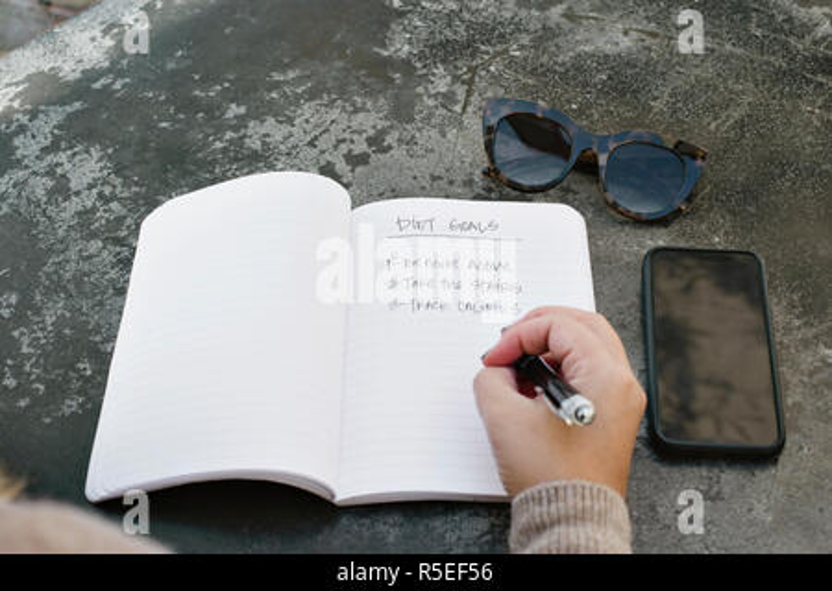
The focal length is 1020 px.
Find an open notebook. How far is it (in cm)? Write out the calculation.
Location: (324, 338)
Edges: (106, 394), (590, 272)
Apparent size = √((590 - 106)² + (394 - 272)²) = 499 px
Physical size ≈ 30.4 cm
Distance from the camera = focal length × physical size / apparent size = 1020 × 30.4 / 499 = 62.1 cm
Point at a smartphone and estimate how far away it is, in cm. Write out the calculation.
Location: (710, 353)
Edges: (692, 250), (727, 453)
Apparent size = √((727 - 692)² + (453 - 250)²) = 206 px
Physical size ≈ 12.7 cm
Distance from the camera = focal length × physical size / apparent size = 1020 × 12.7 / 206 = 62.9 cm
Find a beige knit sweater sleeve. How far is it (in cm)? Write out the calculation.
Location: (570, 519)
Edges: (513, 518), (629, 521)
Apparent size = √((629 - 513)² + (521 - 518)²) = 116 px
Physical size ≈ 6.2 cm
Distance from the camera = focal length × physical size / apparent size = 1020 × 6.2 / 116 = 54.5 cm
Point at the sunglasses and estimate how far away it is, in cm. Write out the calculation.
Location: (566, 144)
Edges: (483, 132), (696, 183)
Apparent size = √((696 - 483)² + (183 - 132)²) = 219 px
Physical size ≈ 15.3 cm
Distance from the camera = focal length × physical size / apparent size = 1020 × 15.3 / 219 = 71.3 cm
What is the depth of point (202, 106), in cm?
76.0
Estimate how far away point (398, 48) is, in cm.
78.8
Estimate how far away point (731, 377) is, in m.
0.61
